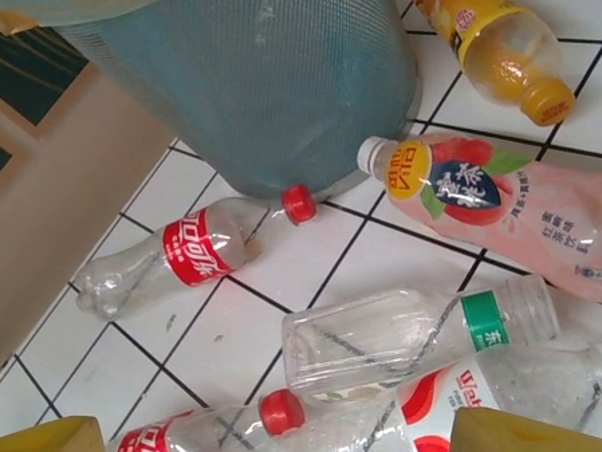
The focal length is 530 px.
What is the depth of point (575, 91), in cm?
39.4
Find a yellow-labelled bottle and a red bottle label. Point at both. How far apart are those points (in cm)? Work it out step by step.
Yellow-labelled bottle: pixel (508, 51), depth ≈ 38.4 cm
Red bottle label: pixel (196, 262), depth ≈ 45.0 cm
Difference across the image ≈ 28.3 cm
Depth difference = 45.0 − 38.4 = 6.6 cm
Total distance = √(difference across the image² + depth difference²) = √(28.3² + 6.6²) = 29.1 cm
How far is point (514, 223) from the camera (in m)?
0.312
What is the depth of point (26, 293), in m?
0.669
